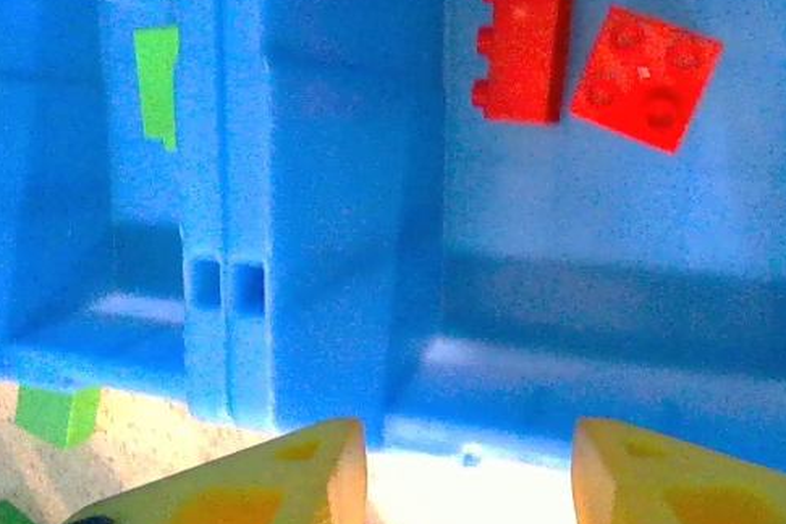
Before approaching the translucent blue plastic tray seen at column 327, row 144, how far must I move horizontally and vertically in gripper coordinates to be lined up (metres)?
Move the gripper 0.032 m to the left and 0.022 m up.

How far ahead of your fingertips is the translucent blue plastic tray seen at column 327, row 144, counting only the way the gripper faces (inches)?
Approx. 2.7 in.

